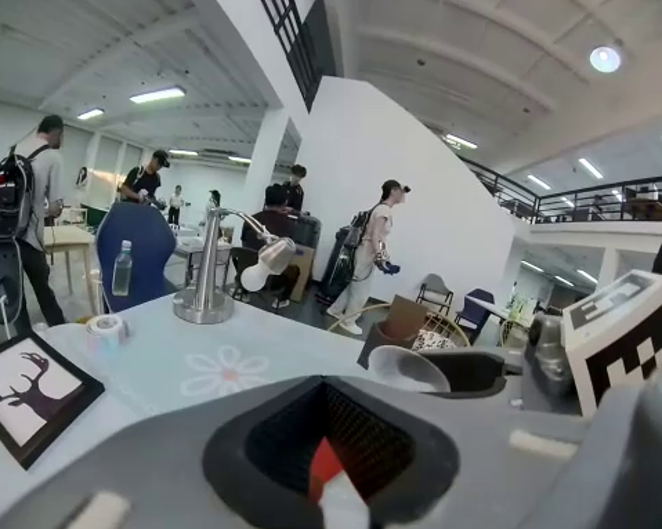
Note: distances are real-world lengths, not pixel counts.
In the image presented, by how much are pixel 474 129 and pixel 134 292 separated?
22.058 feet

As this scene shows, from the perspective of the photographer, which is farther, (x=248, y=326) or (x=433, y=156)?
(x=433, y=156)

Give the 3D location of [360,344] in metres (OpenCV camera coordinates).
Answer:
(0.075, 0.203, 0.506)

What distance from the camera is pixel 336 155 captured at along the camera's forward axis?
2919 mm

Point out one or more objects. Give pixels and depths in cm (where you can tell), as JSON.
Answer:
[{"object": "cup", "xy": [408, 369], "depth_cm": 18.2}, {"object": "red tray", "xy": [325, 466]}]

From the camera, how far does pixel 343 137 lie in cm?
287.7

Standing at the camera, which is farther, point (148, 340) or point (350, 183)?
point (350, 183)

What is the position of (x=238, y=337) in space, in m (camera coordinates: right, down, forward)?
(-0.190, 0.151, 0.391)

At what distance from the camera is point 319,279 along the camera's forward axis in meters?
3.121

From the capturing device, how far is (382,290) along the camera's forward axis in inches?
120.79

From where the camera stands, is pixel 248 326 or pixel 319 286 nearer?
pixel 248 326

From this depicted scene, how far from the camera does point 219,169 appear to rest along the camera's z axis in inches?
163.18

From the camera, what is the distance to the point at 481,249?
2.912 meters

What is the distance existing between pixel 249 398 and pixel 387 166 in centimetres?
327.1

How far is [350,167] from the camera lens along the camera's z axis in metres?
2.913

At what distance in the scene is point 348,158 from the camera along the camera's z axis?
2901mm

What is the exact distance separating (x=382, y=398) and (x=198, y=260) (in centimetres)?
207.3

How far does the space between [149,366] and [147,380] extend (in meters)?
0.030
